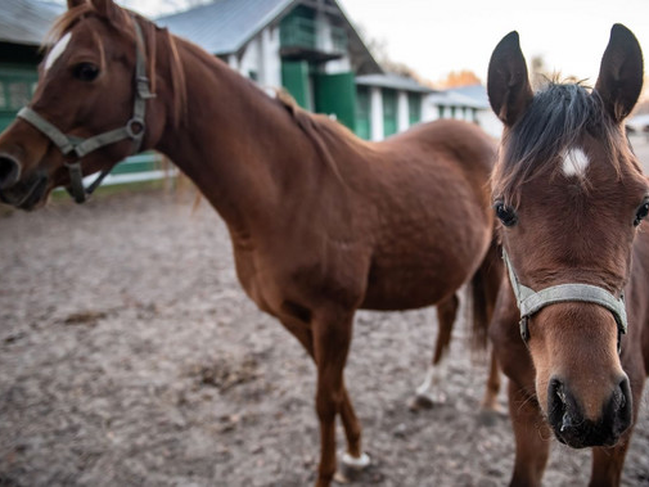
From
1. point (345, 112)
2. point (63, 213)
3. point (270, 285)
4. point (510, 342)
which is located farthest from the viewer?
point (345, 112)

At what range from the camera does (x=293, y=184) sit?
215 centimetres

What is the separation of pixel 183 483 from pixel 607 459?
2.06 meters

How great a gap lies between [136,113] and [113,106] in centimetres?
9

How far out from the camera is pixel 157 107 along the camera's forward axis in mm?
1978

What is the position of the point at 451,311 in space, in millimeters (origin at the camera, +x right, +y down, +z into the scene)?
(943, 504, 3199)

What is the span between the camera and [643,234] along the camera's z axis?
1.78 meters

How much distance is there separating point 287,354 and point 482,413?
5.37 ft

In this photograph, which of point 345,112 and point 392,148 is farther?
point 345,112

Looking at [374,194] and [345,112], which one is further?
[345,112]

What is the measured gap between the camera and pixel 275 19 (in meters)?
16.3

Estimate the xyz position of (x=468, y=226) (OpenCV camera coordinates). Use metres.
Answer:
(0.86, -0.10, 2.58)

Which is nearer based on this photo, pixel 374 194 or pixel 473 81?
pixel 374 194

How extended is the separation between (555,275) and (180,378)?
3.04 m

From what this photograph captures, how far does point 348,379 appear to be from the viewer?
3.33 m

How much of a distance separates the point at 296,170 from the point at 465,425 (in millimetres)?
1945

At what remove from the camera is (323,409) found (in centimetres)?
221

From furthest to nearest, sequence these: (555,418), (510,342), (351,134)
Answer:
(351,134) → (510,342) → (555,418)

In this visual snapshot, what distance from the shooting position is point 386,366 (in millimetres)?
3513

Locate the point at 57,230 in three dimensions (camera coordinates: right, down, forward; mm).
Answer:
(-4977, -239, 8555)

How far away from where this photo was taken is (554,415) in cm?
98

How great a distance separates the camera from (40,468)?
258 cm

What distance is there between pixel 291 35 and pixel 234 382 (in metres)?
16.7
